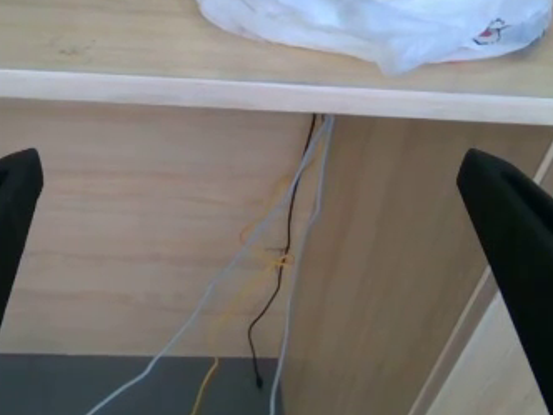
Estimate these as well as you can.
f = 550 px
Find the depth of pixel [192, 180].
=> About 89.3 cm from the camera.
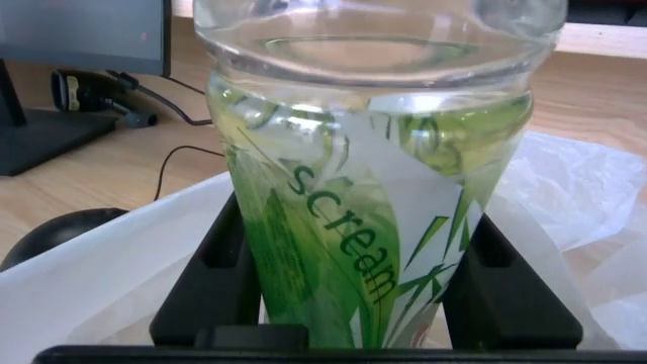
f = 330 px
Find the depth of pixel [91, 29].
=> About 31.5 cm from the camera.
